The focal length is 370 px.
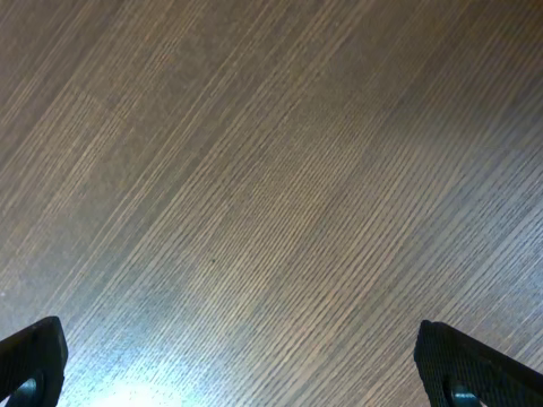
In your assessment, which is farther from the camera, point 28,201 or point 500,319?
point 28,201

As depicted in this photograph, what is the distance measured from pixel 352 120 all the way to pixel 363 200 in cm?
5.1

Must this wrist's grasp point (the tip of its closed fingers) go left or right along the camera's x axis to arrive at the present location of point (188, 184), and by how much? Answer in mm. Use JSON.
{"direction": "left", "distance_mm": 50}

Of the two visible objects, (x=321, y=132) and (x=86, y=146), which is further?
(x=86, y=146)

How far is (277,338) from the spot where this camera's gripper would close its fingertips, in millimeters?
147

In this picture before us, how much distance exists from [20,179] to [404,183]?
0.879 ft

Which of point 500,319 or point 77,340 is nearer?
point 500,319

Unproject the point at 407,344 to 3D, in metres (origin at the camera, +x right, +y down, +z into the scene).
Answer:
(0.081, 0.084, 0.223)

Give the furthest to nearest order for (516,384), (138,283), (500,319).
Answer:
(138,283)
(500,319)
(516,384)

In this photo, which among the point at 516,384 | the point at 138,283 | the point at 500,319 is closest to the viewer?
the point at 516,384

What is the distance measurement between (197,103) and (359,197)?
123mm

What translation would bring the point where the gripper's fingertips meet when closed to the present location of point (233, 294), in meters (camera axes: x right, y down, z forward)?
(-0.019, 0.024, 0.142)

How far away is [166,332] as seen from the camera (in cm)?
24.1

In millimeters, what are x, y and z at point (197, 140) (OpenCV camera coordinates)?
(-50, -42, 244)

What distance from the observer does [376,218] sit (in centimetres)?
22.8

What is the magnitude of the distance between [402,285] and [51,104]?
0.271 meters

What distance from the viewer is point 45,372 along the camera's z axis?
0.081m

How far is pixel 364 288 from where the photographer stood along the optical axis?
0.227 metres

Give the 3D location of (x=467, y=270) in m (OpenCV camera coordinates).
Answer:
(0.114, 0.039, 0.220)

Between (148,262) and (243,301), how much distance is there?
7.0cm

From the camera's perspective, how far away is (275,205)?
0.236 metres

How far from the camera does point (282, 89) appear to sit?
9.36 inches

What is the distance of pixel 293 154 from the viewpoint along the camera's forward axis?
235 millimetres

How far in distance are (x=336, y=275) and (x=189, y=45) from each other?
0.181 m

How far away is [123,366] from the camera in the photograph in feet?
0.801

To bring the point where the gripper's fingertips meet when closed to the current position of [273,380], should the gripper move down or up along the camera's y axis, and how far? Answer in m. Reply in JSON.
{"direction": "down", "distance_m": 0.077}

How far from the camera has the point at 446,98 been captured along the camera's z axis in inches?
8.88
